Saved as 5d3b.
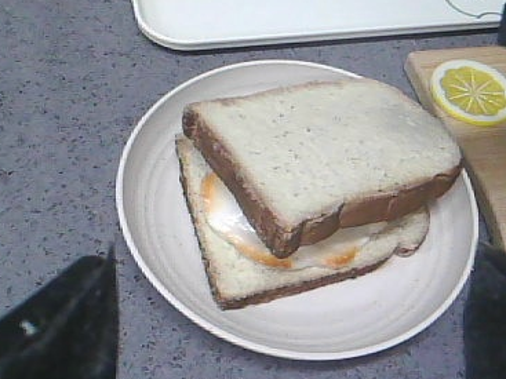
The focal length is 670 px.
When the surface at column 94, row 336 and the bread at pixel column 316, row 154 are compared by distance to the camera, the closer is the surface at column 94, row 336.
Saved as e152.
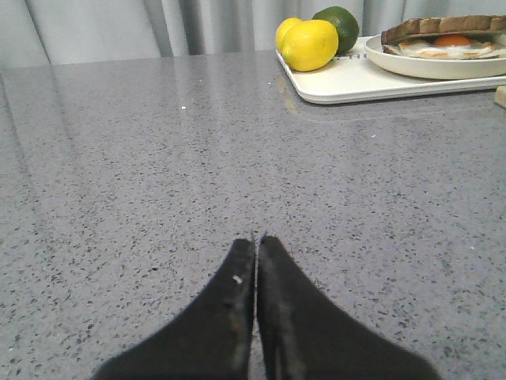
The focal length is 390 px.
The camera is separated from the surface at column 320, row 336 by 0.068 meters.
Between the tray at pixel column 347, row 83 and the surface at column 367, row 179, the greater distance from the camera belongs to the tray at pixel column 347, row 83.
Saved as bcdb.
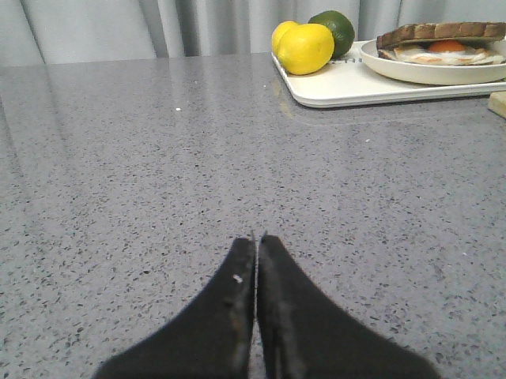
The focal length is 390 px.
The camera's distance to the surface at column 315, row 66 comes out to 0.509 meters.
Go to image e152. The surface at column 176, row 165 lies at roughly 0.315 meters from the camera.
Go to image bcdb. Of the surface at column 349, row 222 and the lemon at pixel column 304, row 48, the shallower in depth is the surface at column 349, row 222.
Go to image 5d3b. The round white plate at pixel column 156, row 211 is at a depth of 0.375 meters.
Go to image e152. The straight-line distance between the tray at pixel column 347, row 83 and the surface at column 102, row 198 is 0.318 meters.
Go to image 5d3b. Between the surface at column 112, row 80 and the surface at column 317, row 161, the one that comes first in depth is the surface at column 317, row 161.
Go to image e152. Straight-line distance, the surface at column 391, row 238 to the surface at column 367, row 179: 0.063 meters.
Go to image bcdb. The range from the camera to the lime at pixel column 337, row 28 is 0.556 meters.
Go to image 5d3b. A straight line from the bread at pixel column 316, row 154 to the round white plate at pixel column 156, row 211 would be 0.094 meters long.
